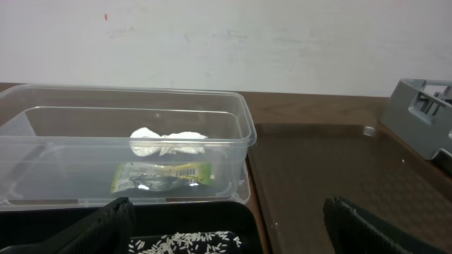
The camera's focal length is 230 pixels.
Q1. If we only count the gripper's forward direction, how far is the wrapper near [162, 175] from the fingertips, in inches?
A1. Roughly 6in ahead of the tips.

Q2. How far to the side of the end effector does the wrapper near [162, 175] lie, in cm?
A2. My estimate is 8cm left.

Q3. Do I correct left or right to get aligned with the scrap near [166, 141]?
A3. Left, as far as I can tell.

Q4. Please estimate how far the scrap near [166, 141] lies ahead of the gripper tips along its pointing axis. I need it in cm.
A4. 14cm along the approach axis.

